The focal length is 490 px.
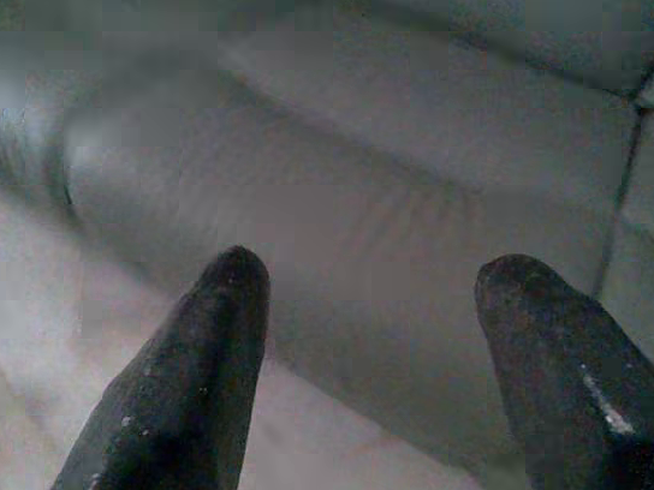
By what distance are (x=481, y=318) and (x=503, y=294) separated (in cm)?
1.6

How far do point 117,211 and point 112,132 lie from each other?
0.294 feet

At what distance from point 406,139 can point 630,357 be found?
0.564 m

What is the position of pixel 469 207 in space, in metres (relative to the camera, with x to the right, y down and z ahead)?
(0.154, -0.041, 0.531)

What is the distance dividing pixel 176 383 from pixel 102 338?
2.964 feet

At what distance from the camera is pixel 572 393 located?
0.211 ft

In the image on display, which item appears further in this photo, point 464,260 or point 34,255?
point 34,255

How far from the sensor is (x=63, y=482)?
0.057 m

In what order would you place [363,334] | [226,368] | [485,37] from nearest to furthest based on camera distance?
[226,368]
[363,334]
[485,37]

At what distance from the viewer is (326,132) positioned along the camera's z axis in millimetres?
591

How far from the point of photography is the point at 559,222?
53.1 centimetres

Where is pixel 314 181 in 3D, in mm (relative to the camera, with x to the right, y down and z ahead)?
(-14, -67, 523)

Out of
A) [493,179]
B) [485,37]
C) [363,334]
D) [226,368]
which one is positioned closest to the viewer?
[226,368]

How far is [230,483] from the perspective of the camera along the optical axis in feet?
0.238

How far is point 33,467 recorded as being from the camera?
29.24 inches

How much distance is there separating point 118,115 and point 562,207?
0.516 meters

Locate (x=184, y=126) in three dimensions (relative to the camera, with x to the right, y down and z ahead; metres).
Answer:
(-0.163, -0.135, 0.562)

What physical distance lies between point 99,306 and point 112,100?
0.462 m

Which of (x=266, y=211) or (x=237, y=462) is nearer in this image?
(x=237, y=462)

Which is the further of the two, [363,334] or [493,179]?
[493,179]

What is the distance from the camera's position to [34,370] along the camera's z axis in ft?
2.732

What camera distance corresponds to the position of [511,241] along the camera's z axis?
50.0 cm

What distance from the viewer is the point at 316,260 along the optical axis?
18.78 inches
